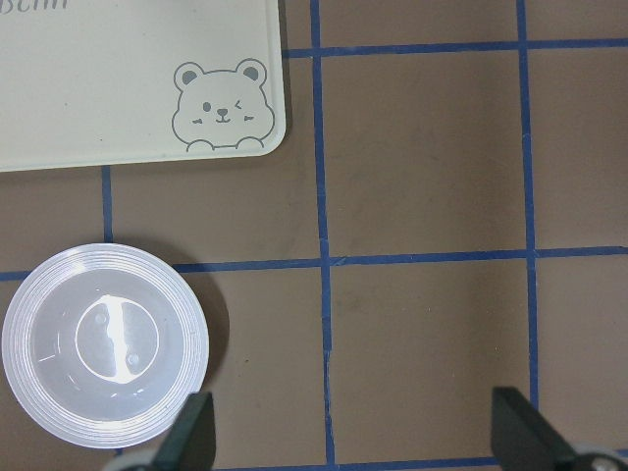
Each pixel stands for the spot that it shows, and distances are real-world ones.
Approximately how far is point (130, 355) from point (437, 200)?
39.5cm

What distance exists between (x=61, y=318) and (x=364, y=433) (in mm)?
368

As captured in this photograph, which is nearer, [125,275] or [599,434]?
[125,275]

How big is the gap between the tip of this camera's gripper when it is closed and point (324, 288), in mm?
364

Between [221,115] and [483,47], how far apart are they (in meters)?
0.311

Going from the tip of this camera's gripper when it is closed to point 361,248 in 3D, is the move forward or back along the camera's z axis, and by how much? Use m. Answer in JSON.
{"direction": "forward", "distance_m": 0.364}

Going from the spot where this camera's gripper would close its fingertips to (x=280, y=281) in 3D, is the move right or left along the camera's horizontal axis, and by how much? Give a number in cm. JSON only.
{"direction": "left", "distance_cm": 5.7}

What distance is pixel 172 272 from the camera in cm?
48.6

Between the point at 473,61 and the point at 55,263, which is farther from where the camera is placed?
the point at 473,61

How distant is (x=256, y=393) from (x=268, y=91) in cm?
34.8

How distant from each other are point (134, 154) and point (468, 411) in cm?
48.6

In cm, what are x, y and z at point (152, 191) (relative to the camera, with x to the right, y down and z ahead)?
(-19.1, -4.6, 51.9)

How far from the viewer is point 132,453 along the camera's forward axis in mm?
525

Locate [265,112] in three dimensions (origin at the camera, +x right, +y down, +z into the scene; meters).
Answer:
(-0.062, -0.137, 0.517)

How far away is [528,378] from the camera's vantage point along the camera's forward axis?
529 mm

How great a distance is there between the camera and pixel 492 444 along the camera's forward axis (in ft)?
0.486

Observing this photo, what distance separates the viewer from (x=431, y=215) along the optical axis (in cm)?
52.4

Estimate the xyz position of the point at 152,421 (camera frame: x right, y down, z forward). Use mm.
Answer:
(-184, 208, 498)

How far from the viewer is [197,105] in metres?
0.515

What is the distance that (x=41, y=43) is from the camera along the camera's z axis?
1.677ft

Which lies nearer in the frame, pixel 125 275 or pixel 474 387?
pixel 125 275

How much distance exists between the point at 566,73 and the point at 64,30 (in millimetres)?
577

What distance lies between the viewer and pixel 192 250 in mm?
521

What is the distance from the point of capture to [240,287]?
0.523 metres

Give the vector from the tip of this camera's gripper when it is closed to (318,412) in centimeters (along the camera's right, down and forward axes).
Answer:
(-1.3, 14.9, 36.6)
